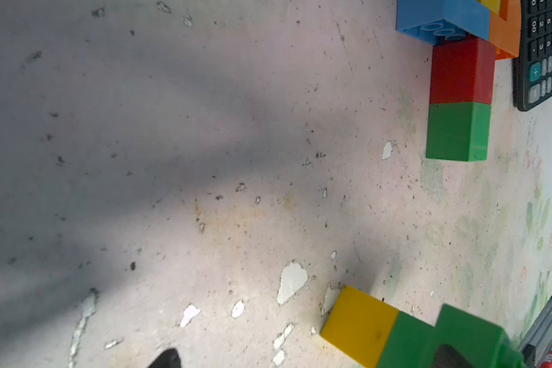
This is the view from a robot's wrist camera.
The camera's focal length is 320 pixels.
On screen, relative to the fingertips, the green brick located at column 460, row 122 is higher.
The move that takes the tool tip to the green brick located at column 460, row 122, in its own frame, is 11 cm to the right, 1 cm up and 15 cm forward.
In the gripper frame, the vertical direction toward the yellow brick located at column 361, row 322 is down.
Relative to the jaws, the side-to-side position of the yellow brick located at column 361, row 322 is 3 cm to the right.
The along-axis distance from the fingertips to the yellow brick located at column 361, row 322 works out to 6 cm.
